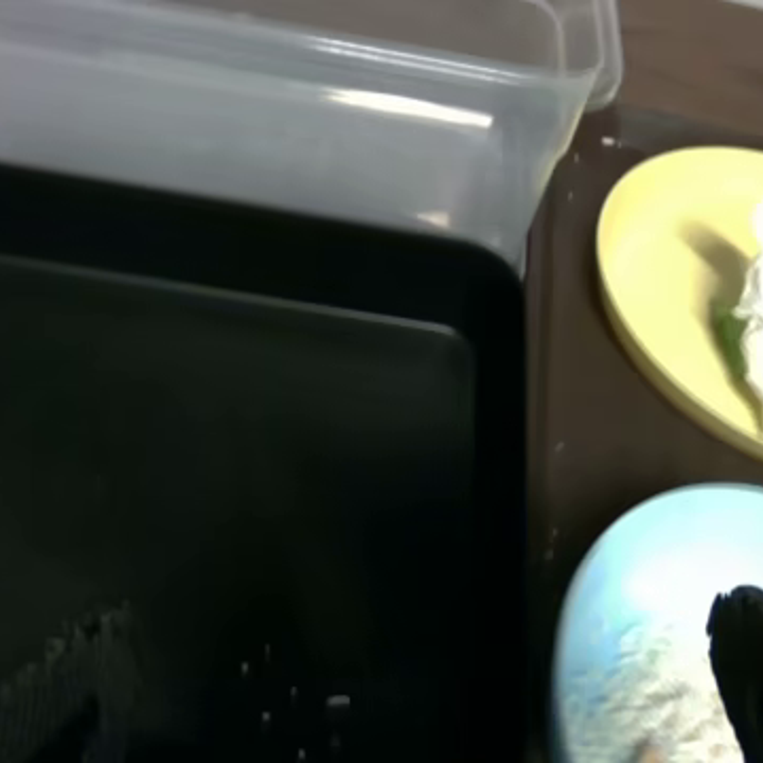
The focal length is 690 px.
Turned upside down by a half turn, would the image show the black tray at pixel (109,393) in its left half?
(A) yes
(B) no
(B) no
To tow the yellow plate at pixel (675,229) toward the nearer side edge of the picture, do you pull it left?
(A) no
(B) yes
(A) no
Compared with the spot now at the image centre, does the yellow plate at pixel (675,229) slip out of the picture later or earlier when the camera turns right?
(A) later
(B) earlier
(A) later
